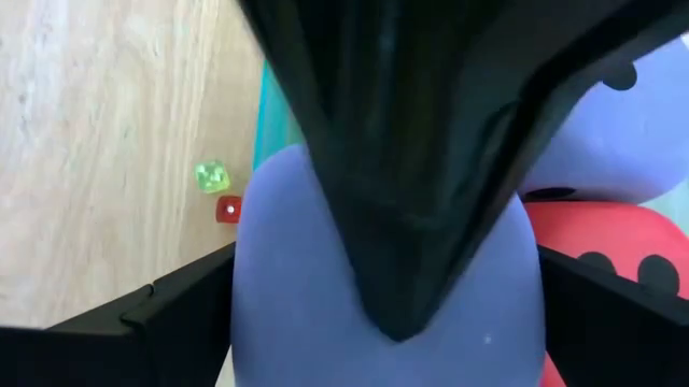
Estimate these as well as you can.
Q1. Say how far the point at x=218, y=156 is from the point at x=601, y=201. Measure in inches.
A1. 6.9

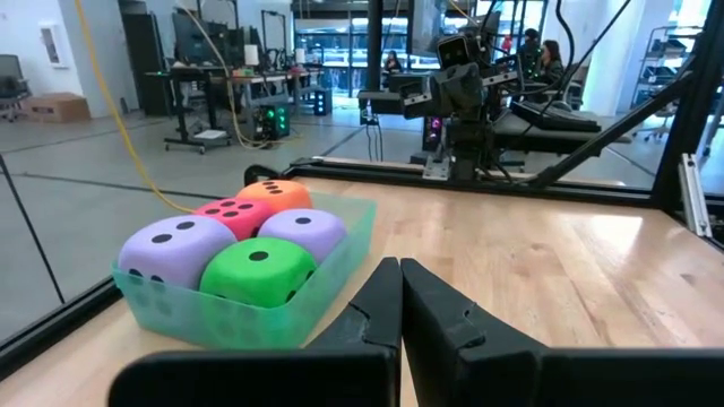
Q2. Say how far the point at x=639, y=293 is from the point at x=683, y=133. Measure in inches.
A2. 14.9

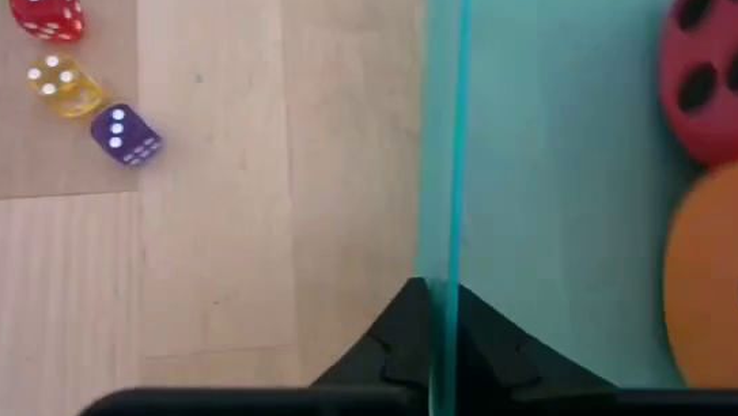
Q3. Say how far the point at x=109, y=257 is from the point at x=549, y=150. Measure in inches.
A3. 6.0

